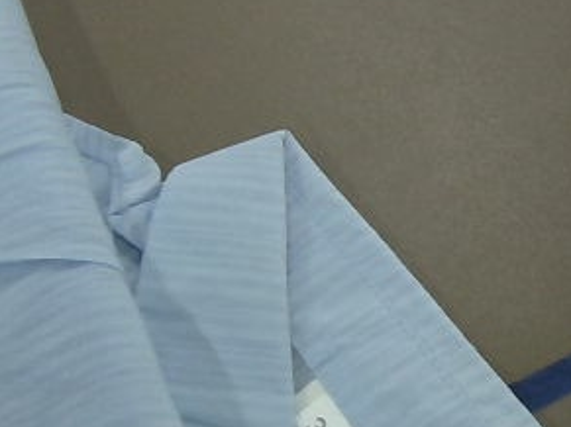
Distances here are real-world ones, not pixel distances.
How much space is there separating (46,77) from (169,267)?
0.087m

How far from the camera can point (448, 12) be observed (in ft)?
1.040

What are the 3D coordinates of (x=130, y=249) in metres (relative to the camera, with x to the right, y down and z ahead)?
(-0.048, 0.011, 0.293)

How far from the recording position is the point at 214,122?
1.024ft

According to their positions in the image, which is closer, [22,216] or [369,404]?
[369,404]

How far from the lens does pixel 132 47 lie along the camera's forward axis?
33.7 cm

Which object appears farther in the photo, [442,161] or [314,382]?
[442,161]

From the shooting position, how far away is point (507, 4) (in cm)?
31.3

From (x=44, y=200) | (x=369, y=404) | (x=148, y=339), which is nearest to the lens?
(x=369, y=404)

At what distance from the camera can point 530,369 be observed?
24.4cm

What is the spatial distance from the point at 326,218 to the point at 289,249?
0.015m

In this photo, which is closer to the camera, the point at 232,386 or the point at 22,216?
the point at 232,386

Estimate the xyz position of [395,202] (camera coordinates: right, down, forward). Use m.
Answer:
(0.034, -0.003, 0.282)

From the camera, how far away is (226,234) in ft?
0.939

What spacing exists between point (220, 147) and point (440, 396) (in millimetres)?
115

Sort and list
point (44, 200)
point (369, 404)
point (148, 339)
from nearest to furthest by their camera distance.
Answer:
point (369, 404) < point (148, 339) < point (44, 200)

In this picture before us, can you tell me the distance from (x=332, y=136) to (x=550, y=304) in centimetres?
9.2

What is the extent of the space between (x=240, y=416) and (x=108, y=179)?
9.8cm

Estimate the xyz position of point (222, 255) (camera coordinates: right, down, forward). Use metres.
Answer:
(-0.019, 0.013, 0.283)

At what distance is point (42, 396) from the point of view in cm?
26.8

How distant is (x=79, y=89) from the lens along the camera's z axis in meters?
0.332

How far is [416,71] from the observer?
1.005 feet
